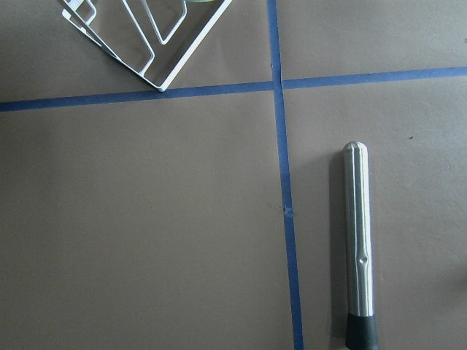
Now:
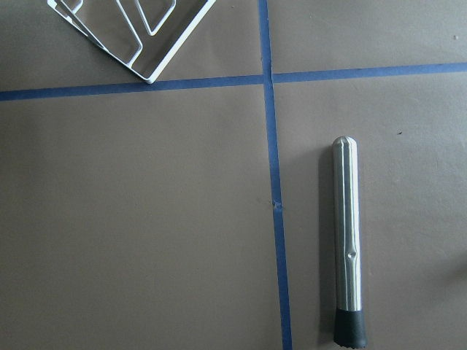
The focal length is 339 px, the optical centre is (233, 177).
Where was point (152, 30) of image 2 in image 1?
[163, 39]
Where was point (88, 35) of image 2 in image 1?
[101, 45]
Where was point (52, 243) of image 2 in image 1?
[68, 248]
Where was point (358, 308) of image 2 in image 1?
[370, 314]
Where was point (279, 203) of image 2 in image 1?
[290, 209]
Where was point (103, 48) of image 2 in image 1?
[116, 57]
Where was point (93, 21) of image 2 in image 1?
[106, 31]
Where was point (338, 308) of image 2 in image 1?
[349, 314]
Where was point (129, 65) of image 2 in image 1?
[141, 73]
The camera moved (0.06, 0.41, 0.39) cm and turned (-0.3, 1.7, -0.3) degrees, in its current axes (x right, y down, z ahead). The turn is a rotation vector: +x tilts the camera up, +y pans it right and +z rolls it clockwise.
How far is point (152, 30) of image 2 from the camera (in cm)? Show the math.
Same point in image 1: (163, 39)
Lens distortion: small
Without the rotation = (163, 39) rotated by (0.3, -1.7, 0.3) degrees = (153, 36)
Shift in y = 36 - 30 = 6 px, too small to triangulate
Estimated depth ≈ 35.3 cm
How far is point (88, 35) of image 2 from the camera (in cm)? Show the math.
Same point in image 1: (101, 45)
Lens distortion: small
Without the rotation = (101, 45) rotated by (0.3, -1.7, 0.3) degrees = (90, 41)
Shift in y = 41 - 35 = 6 px, too small to triangulate
Estimated depth ≈ 34.4 cm
